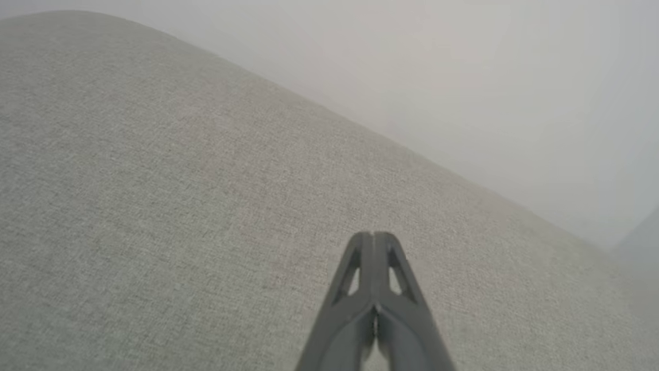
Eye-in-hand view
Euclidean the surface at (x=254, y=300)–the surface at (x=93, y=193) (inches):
4
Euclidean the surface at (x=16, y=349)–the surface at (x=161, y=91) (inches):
9
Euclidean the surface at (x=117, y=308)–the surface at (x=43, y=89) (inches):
7
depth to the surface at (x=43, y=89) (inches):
11
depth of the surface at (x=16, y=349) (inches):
7
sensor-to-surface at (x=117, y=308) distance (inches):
8
